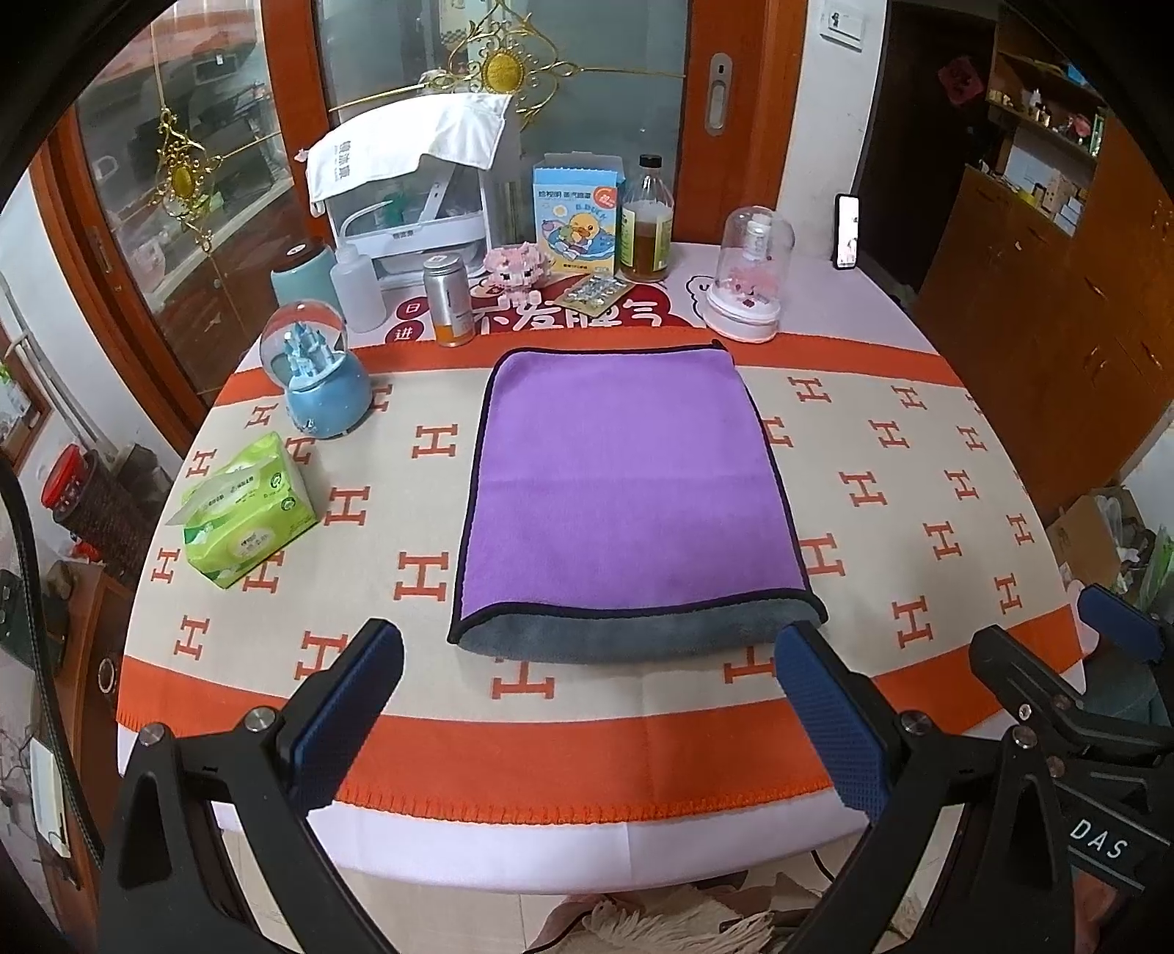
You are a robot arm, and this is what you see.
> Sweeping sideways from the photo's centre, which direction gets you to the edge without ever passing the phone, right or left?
left
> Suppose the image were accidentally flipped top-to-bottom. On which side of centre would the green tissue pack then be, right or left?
left
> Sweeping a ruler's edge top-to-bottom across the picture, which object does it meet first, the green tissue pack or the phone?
the phone
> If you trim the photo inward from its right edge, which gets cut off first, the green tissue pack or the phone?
the phone
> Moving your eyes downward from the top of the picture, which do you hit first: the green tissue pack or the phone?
the phone
